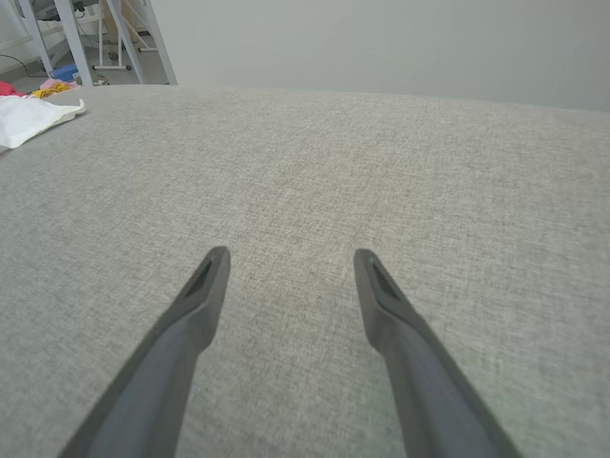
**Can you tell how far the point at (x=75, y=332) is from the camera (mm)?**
It's roughly 113 millimeters from the lens.

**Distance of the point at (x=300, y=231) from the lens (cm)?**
Close to 14 centimeters.

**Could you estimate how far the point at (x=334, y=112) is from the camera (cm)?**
The point at (x=334, y=112) sits about 24 centimeters away.

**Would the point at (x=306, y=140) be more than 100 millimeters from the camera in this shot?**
Yes.

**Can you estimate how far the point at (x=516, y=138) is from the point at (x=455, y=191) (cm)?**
About 7 centimeters.

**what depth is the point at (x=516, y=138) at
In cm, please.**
It's about 19 centimeters away.

